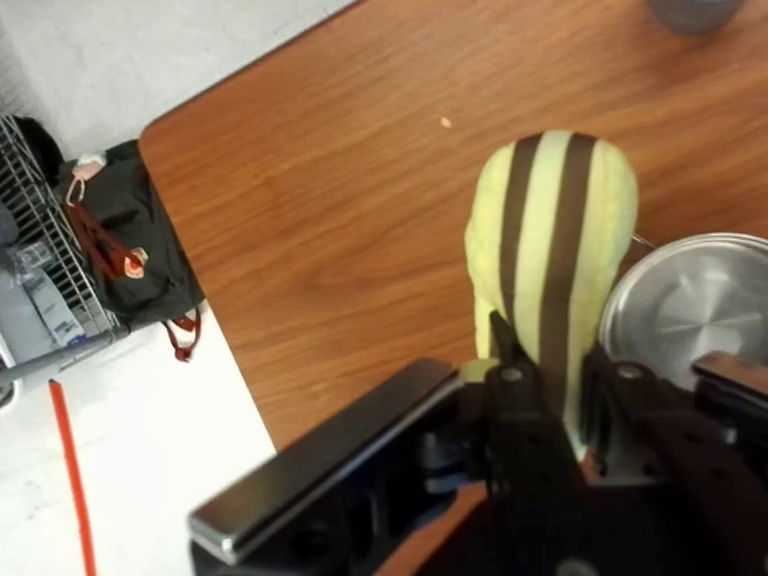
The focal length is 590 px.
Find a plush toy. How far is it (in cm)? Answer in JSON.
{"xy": [550, 226], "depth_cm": 15.7}
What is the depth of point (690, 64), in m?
0.268
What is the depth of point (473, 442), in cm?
12.0
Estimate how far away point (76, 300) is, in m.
1.226
